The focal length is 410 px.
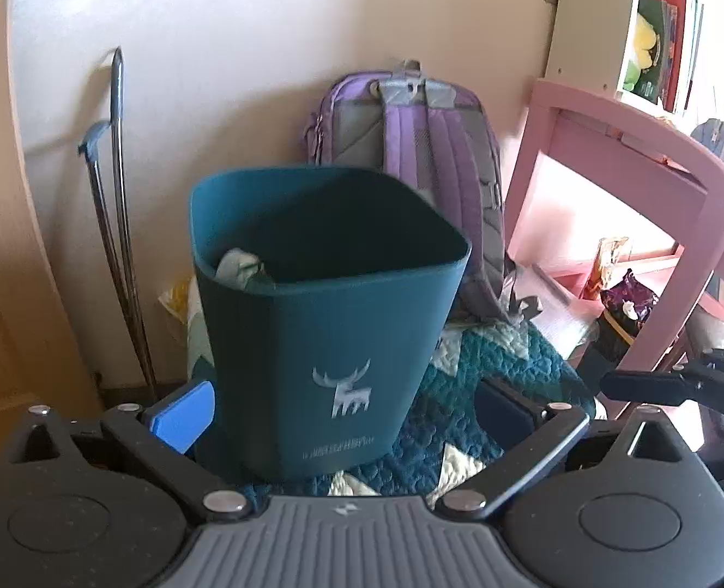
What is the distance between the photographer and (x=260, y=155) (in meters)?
0.657

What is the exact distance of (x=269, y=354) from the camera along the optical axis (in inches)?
11.12

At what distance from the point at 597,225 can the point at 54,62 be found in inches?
54.67

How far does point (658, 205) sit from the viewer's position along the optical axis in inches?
21.04

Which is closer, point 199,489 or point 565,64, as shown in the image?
point 199,489

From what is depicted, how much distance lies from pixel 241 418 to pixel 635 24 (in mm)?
913

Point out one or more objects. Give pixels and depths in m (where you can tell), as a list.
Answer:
- teal quilt (486, 368)
- purple backpack (419, 154): 0.609 m
- teal bin (332, 302): 0.267 m
- purple wrapper (627, 296): 0.958 m
- pink desk (638, 138): 0.530 m
- orange packet (608, 260): 1.014 m

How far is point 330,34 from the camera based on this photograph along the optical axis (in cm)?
56.9

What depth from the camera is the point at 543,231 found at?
102.6 cm

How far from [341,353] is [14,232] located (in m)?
0.553

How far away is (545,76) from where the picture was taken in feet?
2.361

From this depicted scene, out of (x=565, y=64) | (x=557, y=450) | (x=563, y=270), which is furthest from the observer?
(x=563, y=270)

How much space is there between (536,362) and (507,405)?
604 millimetres

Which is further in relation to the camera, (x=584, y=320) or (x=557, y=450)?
(x=584, y=320)

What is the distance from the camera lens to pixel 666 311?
522 mm

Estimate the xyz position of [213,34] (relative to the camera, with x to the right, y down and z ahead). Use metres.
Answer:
(-0.224, -0.398, 0.506)

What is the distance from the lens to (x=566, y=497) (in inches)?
2.20

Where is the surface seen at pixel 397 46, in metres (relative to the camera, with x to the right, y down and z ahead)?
(0.065, -0.429, 0.615)
